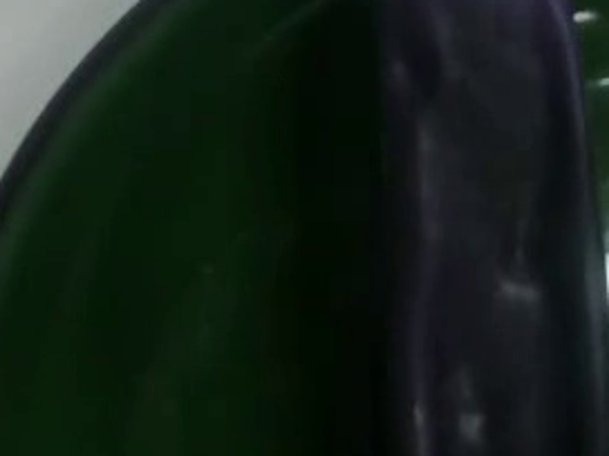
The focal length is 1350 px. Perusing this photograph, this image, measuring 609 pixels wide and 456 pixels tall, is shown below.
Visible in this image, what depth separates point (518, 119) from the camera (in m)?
0.186

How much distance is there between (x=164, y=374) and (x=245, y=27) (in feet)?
0.192

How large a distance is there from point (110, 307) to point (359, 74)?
5.7 centimetres

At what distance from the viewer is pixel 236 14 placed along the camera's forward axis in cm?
22.2

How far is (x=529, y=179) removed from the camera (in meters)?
0.184

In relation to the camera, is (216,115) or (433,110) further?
(216,115)

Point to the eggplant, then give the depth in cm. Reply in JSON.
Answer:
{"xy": [486, 271], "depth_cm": 18.3}

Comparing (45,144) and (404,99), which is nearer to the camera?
(404,99)

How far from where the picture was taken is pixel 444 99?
187 millimetres

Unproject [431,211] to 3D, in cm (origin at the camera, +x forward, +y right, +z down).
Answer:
(18.4, 1.7, -0.2)

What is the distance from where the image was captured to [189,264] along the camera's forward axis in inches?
8.81

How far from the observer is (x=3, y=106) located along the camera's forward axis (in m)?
0.242

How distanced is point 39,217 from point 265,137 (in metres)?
0.041

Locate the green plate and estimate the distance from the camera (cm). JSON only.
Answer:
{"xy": [153, 385], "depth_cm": 22.0}

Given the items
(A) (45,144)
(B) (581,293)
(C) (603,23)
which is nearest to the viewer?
(B) (581,293)

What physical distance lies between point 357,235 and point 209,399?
3.7 cm

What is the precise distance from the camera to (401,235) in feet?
0.611

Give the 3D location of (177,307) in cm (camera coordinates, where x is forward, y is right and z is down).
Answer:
(22.3, -2.1, 1.3)

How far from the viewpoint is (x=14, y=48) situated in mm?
246
